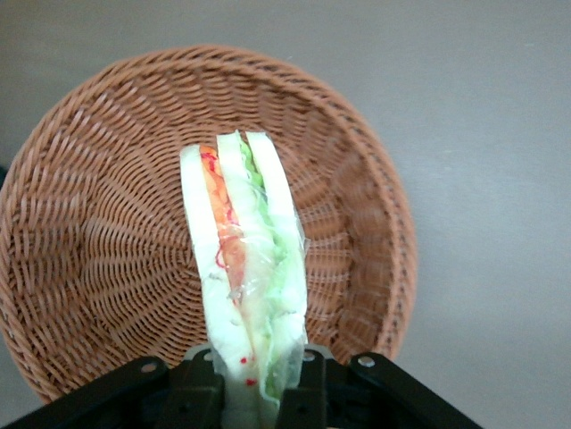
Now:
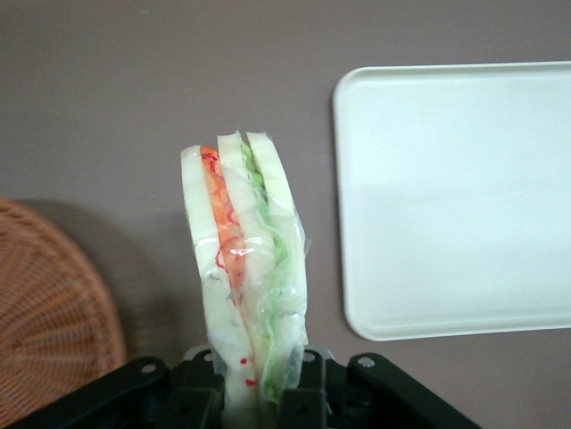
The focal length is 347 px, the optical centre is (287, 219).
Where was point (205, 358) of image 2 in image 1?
on the gripper
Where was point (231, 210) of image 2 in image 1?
moved
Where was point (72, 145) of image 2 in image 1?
[382, 63]
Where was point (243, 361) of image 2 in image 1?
moved
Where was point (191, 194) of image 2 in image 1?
moved
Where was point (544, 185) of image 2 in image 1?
out of view
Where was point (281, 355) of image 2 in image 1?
moved
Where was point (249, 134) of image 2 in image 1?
moved
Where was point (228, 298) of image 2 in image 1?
moved
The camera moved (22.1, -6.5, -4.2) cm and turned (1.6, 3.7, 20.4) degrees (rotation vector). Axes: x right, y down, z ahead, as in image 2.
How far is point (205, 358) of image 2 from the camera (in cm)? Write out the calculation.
Match in image 1: it moves with the camera, so can't triangulate
Depth: about 11.7 cm
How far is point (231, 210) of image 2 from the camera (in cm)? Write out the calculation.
Match in image 1: it moved, so can't triangulate
Depth: about 12.1 cm
